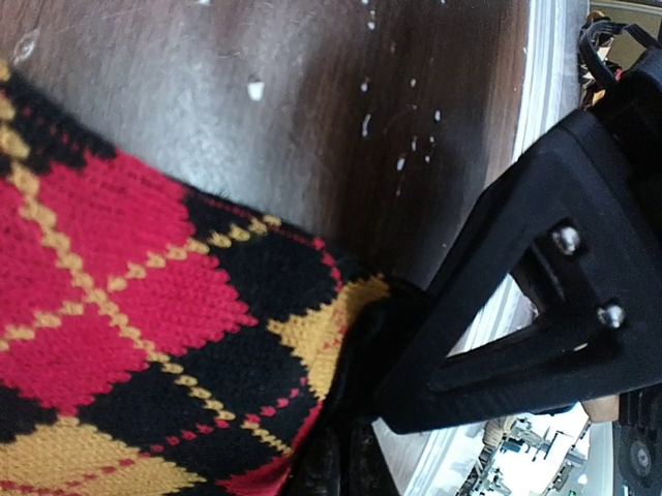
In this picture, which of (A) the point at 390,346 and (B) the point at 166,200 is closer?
(B) the point at 166,200

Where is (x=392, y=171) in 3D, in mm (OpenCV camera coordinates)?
(14, -22, 87)

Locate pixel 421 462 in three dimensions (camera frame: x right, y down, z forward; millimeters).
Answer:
(61, 152, 225)

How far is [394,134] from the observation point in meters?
0.083

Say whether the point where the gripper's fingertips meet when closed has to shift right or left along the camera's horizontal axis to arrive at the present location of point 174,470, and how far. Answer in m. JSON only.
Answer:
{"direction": "left", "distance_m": 0.033}

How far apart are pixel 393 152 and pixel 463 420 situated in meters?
0.070

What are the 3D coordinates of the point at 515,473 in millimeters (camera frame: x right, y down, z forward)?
(1695, 2078, 2627)

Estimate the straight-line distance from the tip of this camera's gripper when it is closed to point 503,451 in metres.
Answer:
3.497

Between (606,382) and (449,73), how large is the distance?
9.9cm

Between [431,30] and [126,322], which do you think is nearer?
[126,322]

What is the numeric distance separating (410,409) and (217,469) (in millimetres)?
48

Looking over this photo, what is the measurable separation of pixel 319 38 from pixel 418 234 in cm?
6.7

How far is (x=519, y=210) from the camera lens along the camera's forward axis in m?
0.065

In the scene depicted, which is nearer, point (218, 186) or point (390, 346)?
point (218, 186)

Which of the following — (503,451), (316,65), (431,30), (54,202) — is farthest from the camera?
(503,451)

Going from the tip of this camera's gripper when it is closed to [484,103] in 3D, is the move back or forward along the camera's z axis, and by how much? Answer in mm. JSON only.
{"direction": "forward", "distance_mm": 31}

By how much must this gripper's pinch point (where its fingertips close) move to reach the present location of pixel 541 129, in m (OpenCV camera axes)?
(0.149, -0.149, 0.125)

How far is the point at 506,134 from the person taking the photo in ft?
0.513

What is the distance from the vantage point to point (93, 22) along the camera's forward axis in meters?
0.029

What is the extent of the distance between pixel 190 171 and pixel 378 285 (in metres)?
0.052

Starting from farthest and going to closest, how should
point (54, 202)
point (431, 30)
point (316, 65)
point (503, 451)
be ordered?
1. point (503, 451)
2. point (431, 30)
3. point (316, 65)
4. point (54, 202)

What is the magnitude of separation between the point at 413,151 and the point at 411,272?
3.9 cm

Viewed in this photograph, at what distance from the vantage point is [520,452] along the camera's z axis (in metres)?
2.613

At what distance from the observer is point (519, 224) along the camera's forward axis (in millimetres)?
65

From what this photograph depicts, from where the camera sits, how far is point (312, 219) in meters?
0.070

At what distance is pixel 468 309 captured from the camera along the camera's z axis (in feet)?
0.240

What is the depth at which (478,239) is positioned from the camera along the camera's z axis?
70 millimetres
